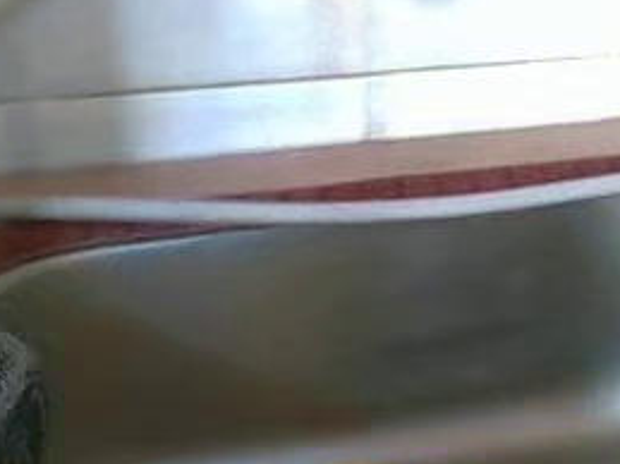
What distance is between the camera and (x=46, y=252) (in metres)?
0.423

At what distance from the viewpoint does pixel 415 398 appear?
496 mm

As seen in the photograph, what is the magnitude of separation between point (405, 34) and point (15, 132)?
0.208 metres

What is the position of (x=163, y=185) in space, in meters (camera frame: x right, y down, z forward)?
(-0.073, -0.022, 0.480)

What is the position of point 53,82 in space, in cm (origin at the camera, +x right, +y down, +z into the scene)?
(-12.8, -7.3, 48.7)

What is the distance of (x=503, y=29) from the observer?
1.759 feet

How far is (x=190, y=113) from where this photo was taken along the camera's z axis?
1.666ft

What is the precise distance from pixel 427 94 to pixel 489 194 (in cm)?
9.5

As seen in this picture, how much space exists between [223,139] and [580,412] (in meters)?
0.240

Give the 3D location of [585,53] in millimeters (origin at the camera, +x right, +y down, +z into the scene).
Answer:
(153, -99, 553)

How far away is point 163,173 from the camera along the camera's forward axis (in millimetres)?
494

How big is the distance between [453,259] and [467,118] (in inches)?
4.28

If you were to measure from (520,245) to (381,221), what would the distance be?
0.242 feet

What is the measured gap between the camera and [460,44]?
53.3cm

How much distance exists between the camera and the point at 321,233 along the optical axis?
453mm

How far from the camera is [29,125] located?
0.491 metres

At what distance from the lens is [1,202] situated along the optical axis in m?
0.433
